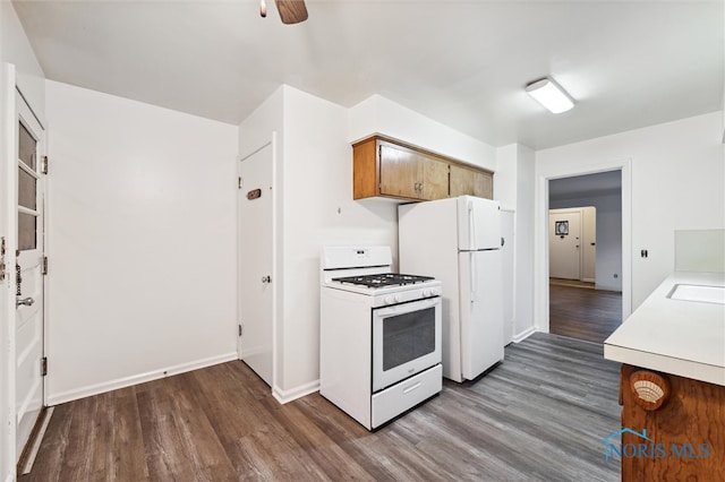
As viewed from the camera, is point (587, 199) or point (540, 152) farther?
point (587, 199)

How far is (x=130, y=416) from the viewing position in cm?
211

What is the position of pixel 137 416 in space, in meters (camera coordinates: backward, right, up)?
(-2.11, -1.59, -1.24)

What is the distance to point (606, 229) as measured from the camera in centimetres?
754

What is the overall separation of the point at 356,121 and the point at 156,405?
9.14 ft

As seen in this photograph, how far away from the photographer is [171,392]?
8.04 feet

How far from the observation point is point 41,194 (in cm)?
216

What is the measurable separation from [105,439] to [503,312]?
11.2 ft

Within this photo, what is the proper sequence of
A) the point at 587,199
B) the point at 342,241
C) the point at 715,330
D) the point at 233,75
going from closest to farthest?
the point at 715,330 → the point at 233,75 → the point at 342,241 → the point at 587,199

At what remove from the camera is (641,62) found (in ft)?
6.82

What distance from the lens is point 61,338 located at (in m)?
2.28

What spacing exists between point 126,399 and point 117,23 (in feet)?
8.47

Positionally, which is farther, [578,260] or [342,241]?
[578,260]

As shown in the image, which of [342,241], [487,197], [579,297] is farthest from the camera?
[579,297]

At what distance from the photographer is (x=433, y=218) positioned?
2812mm

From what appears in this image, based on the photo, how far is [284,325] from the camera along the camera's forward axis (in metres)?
2.37

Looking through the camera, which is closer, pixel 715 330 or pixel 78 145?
pixel 715 330

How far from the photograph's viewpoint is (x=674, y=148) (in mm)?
3152

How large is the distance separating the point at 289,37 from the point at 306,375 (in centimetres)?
243

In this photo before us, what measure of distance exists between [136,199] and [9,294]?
4.48 ft

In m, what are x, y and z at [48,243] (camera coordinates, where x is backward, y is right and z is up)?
(-2.23, -2.34, -0.02)

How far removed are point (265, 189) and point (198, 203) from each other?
2.67 feet

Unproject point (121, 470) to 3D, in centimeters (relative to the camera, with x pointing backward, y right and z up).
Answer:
(-163, -131, -125)
